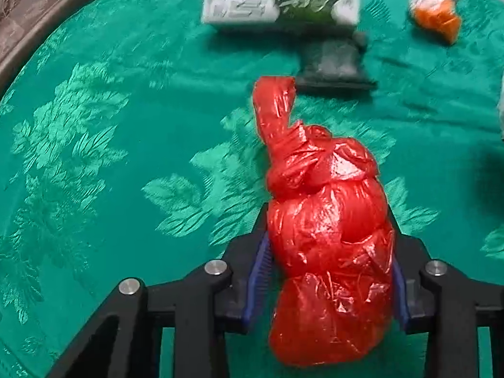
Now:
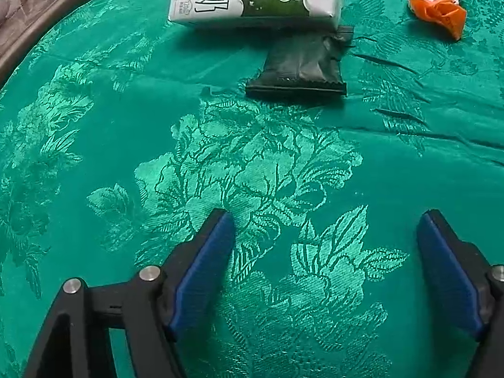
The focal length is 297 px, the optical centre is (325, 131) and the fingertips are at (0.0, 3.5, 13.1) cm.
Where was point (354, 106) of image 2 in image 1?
[381, 99]
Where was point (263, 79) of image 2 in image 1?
[305, 77]
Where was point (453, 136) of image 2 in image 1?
[462, 123]
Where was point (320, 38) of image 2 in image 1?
[346, 43]
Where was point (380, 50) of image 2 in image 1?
[393, 52]
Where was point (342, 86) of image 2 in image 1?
[373, 84]
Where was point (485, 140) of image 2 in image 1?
[487, 127]
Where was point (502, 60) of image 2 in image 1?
[491, 60]
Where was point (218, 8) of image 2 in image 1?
[254, 13]
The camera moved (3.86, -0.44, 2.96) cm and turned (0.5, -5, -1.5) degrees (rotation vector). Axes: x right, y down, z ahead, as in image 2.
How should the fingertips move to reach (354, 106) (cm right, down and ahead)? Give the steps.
In image 1: (381, 99)
Lens distortion: small
Without the rotation = (381, 99) rotated by (-0.5, 5, 1.5) degrees = (409, 103)
Disparity in x = 409 - 354 = 55 px
Pixels from centre = 409 - 325 = 84 px
Depth = (focal length × move right - pixels from centre × move ahead) / disparity = (297 × 3.86 - 84 × 2.96) / 55 = (1146.42 - 248.64) / 55 = 897.78 / 55 = 16.3 cm
Right of the camera = (x - centre x) × depth / focal length = (354 - 325) × 16.3 / 297 = 1.6 cm
Down from the camera = (y - centre y) × depth / focal length = (106 - 131) × 16.3 / 297 = -1.4 cm
From the fingertips = (right, down, depth) - fingertips = (1.6, -1.4, 16.3) - (0.0, 3.5, 13.1) = (1.6, -4.9, 3.2) cm
Between the fingers? no
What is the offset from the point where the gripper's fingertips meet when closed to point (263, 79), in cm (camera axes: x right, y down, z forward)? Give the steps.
In image 1: (305, 77)
Lens distortion: small
Without the rotation = (305, 77) rotated by (-0.5, 5, 1.5) degrees = (332, 80)
Disparity in x = 332 - 263 = 69 px
Pixels from centre = 332 - 325 = 7 px
Depth = (focal length × move right - pixels from centre × move ahead) / disparity = (297 × 3.86 - 7 × 2.96) / 69 = (1146.42 - 20.72) / 69 = 1125.7 / 69 = 16.3 cm
Right of the camera = (x - centre x) × depth / focal length = (263 - 325) × 16.3 / 297 = -3.4 cm
Down from the camera = (y - centre y) × depth / focal length = (79 - 131) × 16.3 / 297 = -2.9 cm
From the fingertips = (right, down, depth) - fingertips = (-3.4, -2.9, 16.3) - (0.0, 3.5, 13.1) = (-3.4, -6.4, 3.2) cm
Between the fingers? no
